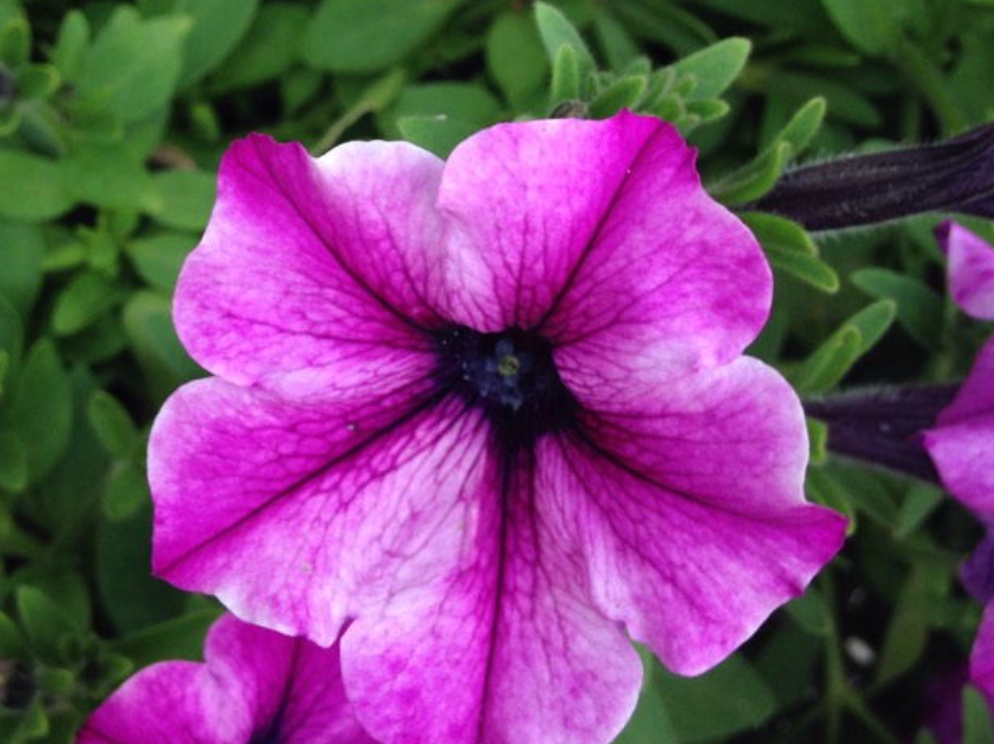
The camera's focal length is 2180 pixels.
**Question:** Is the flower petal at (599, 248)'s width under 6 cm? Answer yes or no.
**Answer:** Yes.

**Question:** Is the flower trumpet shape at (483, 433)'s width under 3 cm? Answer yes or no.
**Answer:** No.

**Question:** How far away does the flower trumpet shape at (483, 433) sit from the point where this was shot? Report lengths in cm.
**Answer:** 22.2 cm.

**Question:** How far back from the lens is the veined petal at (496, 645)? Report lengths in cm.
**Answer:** 20.9 cm.

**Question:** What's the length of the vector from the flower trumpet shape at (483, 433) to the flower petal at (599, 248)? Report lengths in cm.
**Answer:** 3.0 cm.

